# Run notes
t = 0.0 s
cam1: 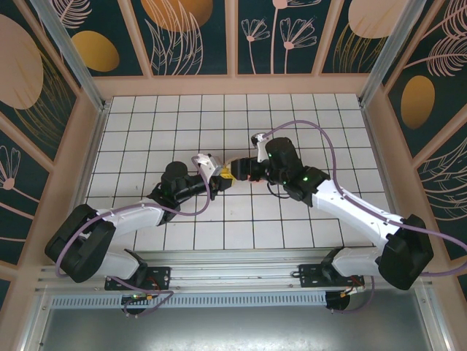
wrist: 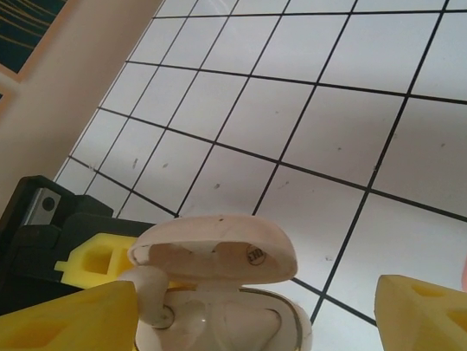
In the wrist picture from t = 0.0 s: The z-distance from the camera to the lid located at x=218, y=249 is eleven centimetres.
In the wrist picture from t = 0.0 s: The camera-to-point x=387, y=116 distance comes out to thirty-two centimetres.
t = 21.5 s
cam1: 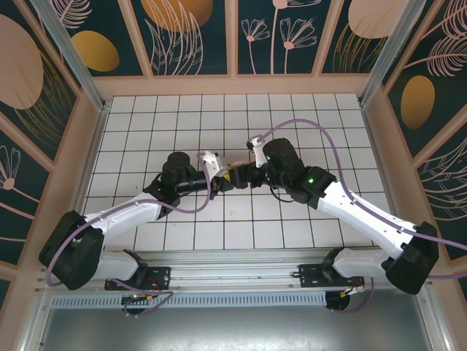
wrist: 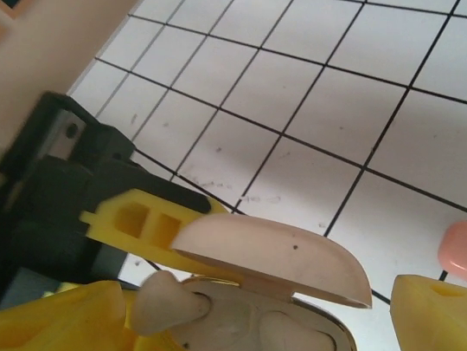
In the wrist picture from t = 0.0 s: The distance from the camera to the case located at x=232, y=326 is ten centimetres.
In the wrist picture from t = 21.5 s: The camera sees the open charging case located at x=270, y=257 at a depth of nine centimetres.
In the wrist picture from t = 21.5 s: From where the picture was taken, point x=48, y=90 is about sixty-four centimetres away.
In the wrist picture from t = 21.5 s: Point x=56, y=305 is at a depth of eight centimetres.
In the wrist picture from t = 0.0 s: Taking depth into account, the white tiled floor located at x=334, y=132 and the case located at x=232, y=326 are twenty-eight centimetres apart.
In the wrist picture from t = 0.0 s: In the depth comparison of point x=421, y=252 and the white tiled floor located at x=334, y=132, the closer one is point x=421, y=252.
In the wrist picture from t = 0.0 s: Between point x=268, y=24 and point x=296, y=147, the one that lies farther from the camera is point x=268, y=24.
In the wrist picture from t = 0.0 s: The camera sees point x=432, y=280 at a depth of twenty-five centimetres.
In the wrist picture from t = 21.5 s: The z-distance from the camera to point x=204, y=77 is forty-seven centimetres.
